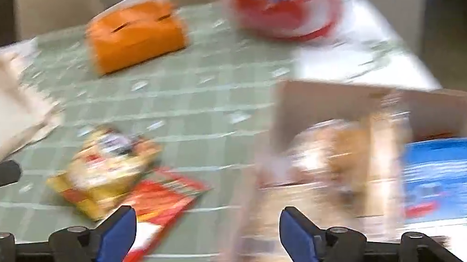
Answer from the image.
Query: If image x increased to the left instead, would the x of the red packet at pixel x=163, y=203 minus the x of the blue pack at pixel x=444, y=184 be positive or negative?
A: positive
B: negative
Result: A
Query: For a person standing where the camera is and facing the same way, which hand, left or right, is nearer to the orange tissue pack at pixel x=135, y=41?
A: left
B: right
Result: A
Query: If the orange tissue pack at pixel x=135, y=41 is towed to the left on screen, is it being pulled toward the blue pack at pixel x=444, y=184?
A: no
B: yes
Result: A
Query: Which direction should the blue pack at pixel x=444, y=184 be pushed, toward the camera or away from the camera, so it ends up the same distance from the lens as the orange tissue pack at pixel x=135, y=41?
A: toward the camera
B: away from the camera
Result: B
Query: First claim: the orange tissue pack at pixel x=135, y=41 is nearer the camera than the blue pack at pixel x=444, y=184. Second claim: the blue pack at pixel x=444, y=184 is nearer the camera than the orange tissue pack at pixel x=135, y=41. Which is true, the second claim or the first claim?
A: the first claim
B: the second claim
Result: B
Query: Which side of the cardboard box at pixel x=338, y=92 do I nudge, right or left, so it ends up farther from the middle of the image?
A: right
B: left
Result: B
